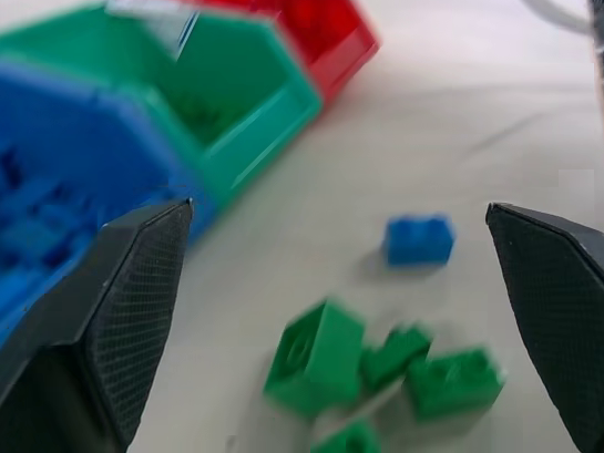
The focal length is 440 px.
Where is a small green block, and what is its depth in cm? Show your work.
Pixel: (314, 376)
Edges: (303, 415), (340, 305)
Apparent size = √((340 − 303)² + (415 − 305)²) = 116 px
Actual size ≈ 4.2 cm
Depth = focal length × actual size ÷ apparent size = 440 × 4.2 ÷ 116 = 15.9 cm
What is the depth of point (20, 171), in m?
0.25
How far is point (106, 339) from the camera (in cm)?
6.0
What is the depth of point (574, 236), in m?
0.07
